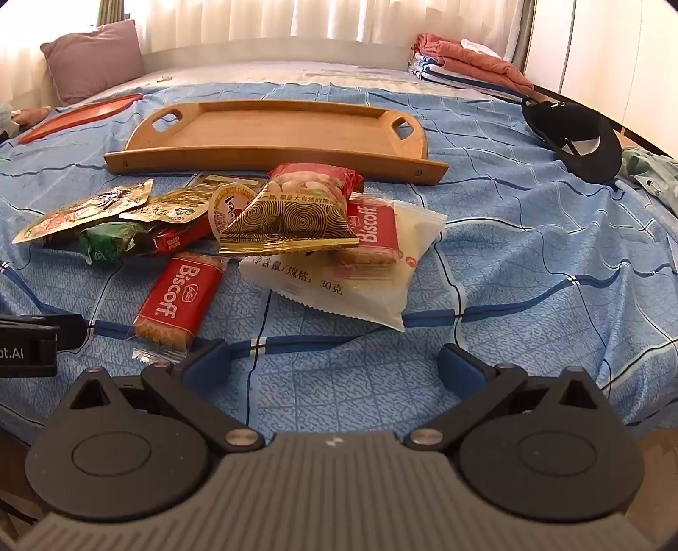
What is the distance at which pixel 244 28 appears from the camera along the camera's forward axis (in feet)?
4.095

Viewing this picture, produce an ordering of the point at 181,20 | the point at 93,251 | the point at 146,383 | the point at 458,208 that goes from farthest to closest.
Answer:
the point at 181,20, the point at 458,208, the point at 93,251, the point at 146,383

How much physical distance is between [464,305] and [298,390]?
99 mm

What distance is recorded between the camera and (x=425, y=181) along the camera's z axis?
11.99 inches

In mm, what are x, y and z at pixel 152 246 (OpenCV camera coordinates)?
(-108, -14, 164)

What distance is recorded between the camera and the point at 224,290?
6.71 inches

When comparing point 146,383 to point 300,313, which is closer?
point 146,383

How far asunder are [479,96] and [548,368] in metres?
1.267

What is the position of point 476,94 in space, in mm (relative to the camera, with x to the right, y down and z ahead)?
(571, -715, 1052)

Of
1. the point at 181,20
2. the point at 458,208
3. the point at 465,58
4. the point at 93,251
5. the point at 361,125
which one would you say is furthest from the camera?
the point at 181,20

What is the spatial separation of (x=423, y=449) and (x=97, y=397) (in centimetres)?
8.6

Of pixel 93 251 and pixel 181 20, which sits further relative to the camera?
pixel 181 20

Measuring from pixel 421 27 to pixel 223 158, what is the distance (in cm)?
165.8

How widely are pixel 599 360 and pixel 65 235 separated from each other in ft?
1.216

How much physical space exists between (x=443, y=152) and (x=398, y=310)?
1.030 ft

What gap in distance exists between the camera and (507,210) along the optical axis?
255 mm

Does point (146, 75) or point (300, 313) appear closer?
point (300, 313)

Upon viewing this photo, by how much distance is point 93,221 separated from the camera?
174mm

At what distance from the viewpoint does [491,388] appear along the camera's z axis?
0.232 ft

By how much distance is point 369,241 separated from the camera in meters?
0.160

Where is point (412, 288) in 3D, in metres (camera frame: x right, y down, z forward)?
(0.044, 0.011, 0.182)

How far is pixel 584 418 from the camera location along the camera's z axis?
0.049 meters

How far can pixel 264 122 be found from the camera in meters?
0.409
